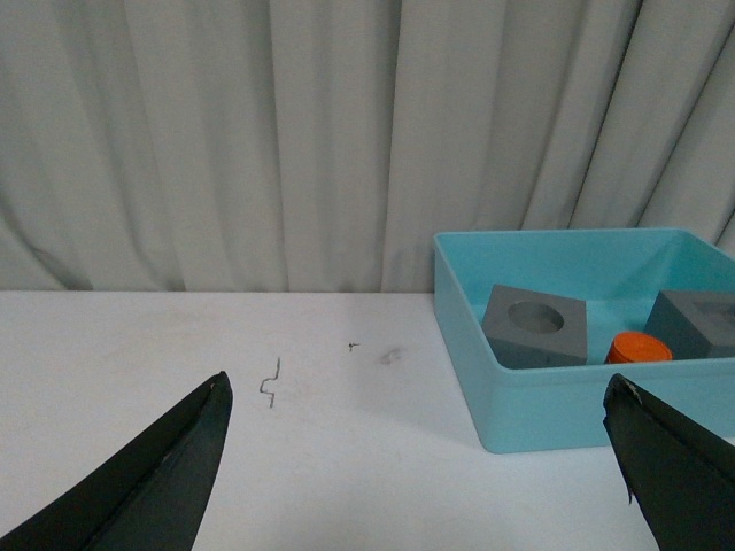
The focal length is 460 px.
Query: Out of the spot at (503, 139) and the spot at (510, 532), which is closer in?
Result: the spot at (510, 532)
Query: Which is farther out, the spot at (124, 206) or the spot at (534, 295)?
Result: the spot at (124, 206)
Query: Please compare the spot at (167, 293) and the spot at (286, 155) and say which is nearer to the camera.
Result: the spot at (286, 155)
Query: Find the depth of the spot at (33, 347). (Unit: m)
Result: about 0.508 meters
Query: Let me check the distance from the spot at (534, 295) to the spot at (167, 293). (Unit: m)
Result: about 0.454 meters
